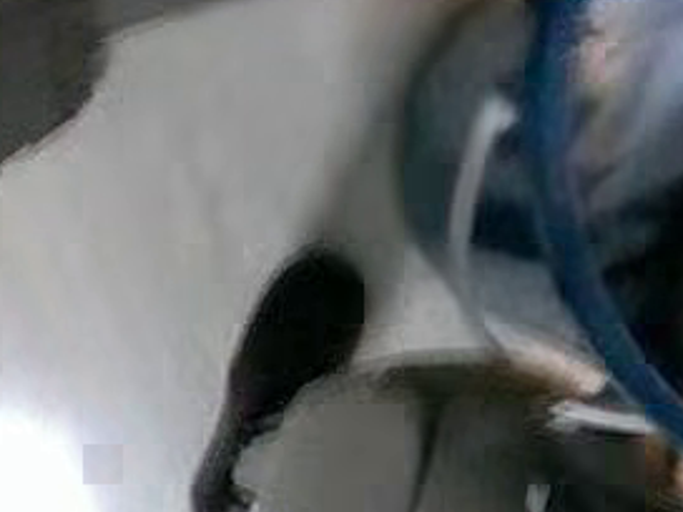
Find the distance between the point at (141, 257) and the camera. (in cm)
60.9 centimetres

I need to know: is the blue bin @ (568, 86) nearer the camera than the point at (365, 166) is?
yes

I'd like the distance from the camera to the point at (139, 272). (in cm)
61.0 centimetres

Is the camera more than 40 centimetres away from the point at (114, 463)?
yes

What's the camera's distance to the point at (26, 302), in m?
0.593 metres

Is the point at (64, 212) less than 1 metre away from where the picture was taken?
yes

